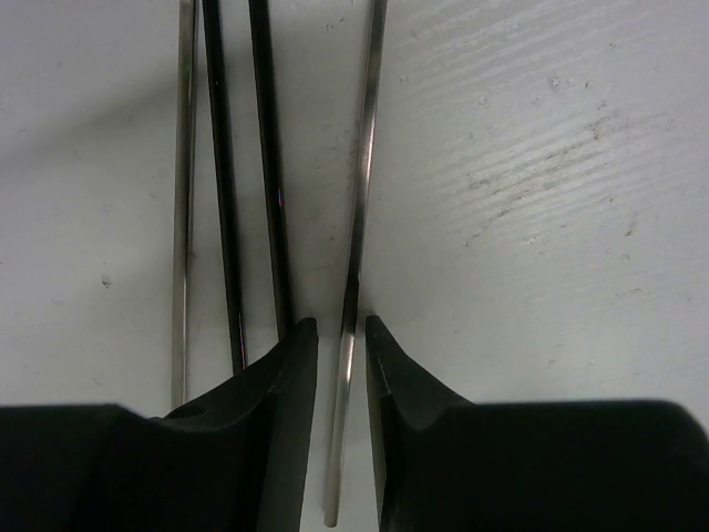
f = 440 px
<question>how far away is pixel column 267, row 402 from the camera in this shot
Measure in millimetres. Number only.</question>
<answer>80</answer>
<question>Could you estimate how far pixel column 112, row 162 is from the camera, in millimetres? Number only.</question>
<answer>122</answer>
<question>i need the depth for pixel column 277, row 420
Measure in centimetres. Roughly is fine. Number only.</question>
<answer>9</answer>
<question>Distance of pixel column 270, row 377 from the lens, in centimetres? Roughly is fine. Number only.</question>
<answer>9</answer>
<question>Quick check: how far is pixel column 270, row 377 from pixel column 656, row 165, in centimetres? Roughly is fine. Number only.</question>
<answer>12</answer>
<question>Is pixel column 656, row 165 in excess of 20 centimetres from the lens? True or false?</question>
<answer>false</answer>
